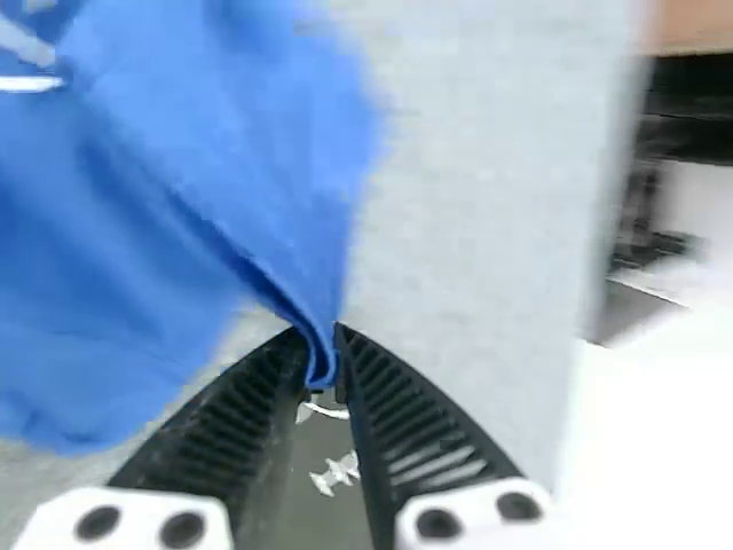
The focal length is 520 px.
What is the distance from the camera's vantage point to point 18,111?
0.658 feet

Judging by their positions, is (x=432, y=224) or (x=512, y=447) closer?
(x=432, y=224)

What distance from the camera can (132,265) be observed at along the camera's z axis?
0.234 m

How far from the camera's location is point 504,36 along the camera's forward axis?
31.9 cm

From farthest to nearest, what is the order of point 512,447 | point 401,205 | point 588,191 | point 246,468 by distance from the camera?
point 512,447 > point 588,191 > point 401,205 > point 246,468

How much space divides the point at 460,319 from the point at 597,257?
14.7 cm

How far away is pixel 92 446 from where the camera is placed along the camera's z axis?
248mm

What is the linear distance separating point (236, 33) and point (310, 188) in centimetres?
7.9

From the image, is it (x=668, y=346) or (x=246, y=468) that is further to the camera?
(x=668, y=346)

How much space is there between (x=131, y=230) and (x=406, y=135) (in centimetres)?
15.9

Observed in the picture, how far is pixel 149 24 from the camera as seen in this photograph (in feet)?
0.704

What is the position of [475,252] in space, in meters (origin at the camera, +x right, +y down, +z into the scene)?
(0.080, -0.010, 0.360)

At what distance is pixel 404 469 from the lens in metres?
0.087

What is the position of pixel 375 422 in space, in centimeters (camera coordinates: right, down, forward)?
(0.3, 2.9, 9.9)

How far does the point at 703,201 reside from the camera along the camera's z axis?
4.488 ft

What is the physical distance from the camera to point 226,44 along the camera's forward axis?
232 mm

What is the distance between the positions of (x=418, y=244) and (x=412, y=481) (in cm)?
25.4

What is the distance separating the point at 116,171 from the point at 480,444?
0.191 metres

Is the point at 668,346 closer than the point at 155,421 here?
No

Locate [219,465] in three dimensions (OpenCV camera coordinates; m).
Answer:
(-0.024, 0.033, 0.087)

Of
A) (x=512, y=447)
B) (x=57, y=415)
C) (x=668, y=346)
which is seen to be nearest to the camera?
(x=57, y=415)

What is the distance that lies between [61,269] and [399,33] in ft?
0.670

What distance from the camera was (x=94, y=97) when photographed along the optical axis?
0.208m
